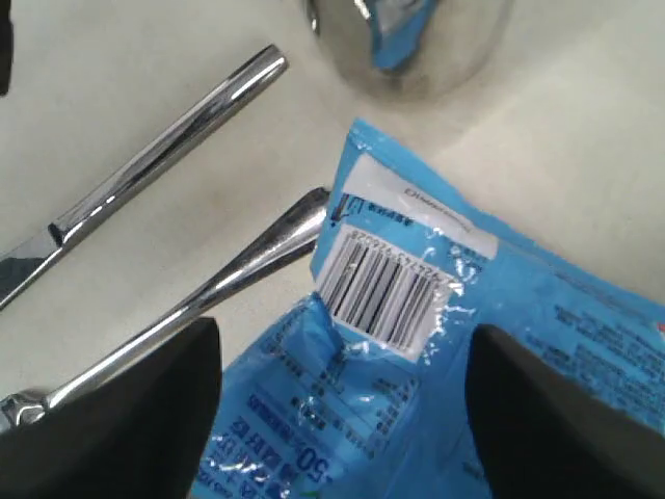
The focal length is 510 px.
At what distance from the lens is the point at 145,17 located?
0.20 meters

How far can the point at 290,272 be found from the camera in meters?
0.19

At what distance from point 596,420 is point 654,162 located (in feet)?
0.41

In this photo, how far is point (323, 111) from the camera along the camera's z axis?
0.19 metres

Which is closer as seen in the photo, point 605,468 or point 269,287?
point 605,468

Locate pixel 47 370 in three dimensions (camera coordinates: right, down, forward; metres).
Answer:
(-0.108, 0.054, 0.197)

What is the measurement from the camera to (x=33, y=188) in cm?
20.3

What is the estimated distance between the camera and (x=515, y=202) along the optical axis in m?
0.17

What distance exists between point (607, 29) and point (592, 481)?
0.16 metres

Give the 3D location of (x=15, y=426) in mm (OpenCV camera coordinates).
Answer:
(-119, 75, 195)

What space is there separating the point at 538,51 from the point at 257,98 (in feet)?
0.33

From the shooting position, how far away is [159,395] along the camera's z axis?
0.273 feet

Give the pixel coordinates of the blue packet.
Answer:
(416,343)

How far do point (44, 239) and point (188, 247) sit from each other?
0.190 feet

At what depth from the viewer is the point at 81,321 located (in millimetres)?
196

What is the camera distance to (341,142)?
18.6 cm

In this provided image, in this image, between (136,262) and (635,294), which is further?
(136,262)

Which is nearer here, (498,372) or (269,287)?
(498,372)
